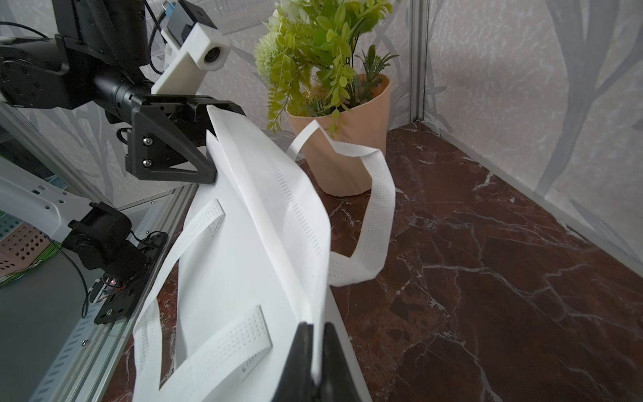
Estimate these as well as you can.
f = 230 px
Along the gripper's pointing direction, the flowerpot lies ahead of the fingertips by 362 mm.
Along the gripper's pointing direction, the bag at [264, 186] lies ahead of the fingertips by 78 mm.
The lateral and vertical move bringing the gripper in line with the bag is 35 mm to the left and 29 mm up.
The left/right gap between the gripper fingers and the flowerpot measures 53 mm to the right.
